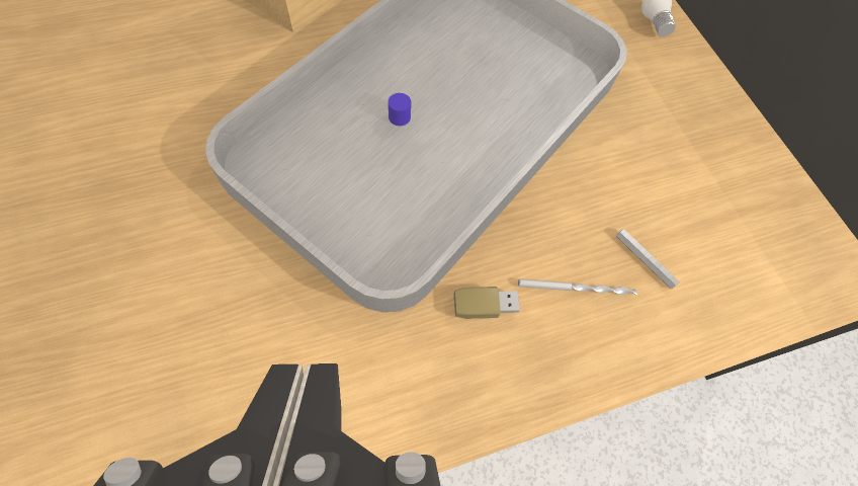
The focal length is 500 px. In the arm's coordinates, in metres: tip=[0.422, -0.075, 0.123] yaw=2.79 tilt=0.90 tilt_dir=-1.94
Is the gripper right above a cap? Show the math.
Cap: at (399, 108)
Going straight down, the gripper lands at: (362, 445)
Error right in the picture: about 0.018 m
Error up in the picture: about 0.207 m
Picture right, in the arm's axes = (cos(yaw), sin(yaw)) = (cos(2.79), sin(2.79)) = (-0.939, 0.344)
Picture up, in the arm's axes = (-sin(yaw), cos(yaw)) = (-0.344, -0.939)
Move = error right * picture right + error up * picture up = 0.018 * (-0.939, 0.344) + 0.207 * (-0.344, -0.939) = (-0.088, -0.188) m
Goal = tip + move = (0.422, -0.075) + (-0.088, -0.188) = (0.334, -0.263) m
Length of the move = sqrt((-0.088)^2 + (-0.188)^2) = 0.208 m
Lined up (within 0.02 m)? 0.208 >= 0.02, so no
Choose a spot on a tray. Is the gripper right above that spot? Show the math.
Tray: at (427, 164)
Going straight down, the gripper lands at: (362, 445)
Error right in the picture: about 0.038 m
Error up in the picture: about 0.174 m
Picture right, in the arm's axes = (cos(yaw), sin(yaw)) = (cos(2.79), sin(2.79)) = (-0.939, 0.344)
Picture up, in the arm's axes = (-sin(yaw), cos(yaw)) = (-0.344, -0.939)
Move = error right * picture right + error up * picture up = 0.038 * (-0.939, 0.344) + 0.174 * (-0.344, -0.939) = (-0.096, -0.150) m
Goal = tip + move = (0.422, -0.075) + (-0.096, -0.150) = (0.326, -0.225) m
Length of the move = sqrt((-0.096)^2 + (-0.150)^2) = 0.178 m
Lined up (within 0.02 m)? 0.178 >= 0.02, so no
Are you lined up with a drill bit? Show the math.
Drill bit: at (571, 287)
Going straight down, the gripper lands at: (362, 445)
Error right in the picture: about 0.122 m
Error up in the picture: about 0.086 m
Picture right, in the arm's axes = (cos(yaw), sin(yaw)) = (cos(2.79), sin(2.79)) = (-0.939, 0.344)
Picture up, in the arm's axes = (-sin(yaw), cos(yaw)) = (-0.344, -0.939)
Move = error right * picture right + error up * picture up = 0.122 * (-0.939, 0.344) + 0.086 * (-0.344, -0.939) = (-0.144, -0.039) m
Goal = tip + move = (0.422, -0.075) + (-0.144, -0.039) = (0.278, -0.114) m
Length of the move = sqrt((-0.144)^2 + (-0.039)^2) = 0.149 m
Lined up (within 0.02 m)? 0.149 >= 0.02, so no
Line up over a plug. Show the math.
Plug: at (485, 302)
Going straight down, the gripper lands at: (362, 445)
Error right in the picture: about 0.067 m
Error up in the picture: about 0.075 m
Picture right, in the arm's axes = (cos(yaw), sin(yaw)) = (cos(2.79), sin(2.79)) = (-0.939, 0.344)
Picture up, in the arm's axes = (-sin(yaw), cos(yaw)) = (-0.344, -0.939)
Move = error right * picture right + error up * picture up = 0.067 * (-0.939, 0.344) + 0.075 * (-0.344, -0.939) = (-0.089, -0.047) m
Goal = tip + move = (0.422, -0.075) + (-0.089, -0.047) = (0.333, -0.122) m
Length of the move = sqrt((-0.089)^2 + (-0.047)^2) = 0.101 m
Lined up before the move (within 0.02 m)? 0.101 >= 0.02, so no
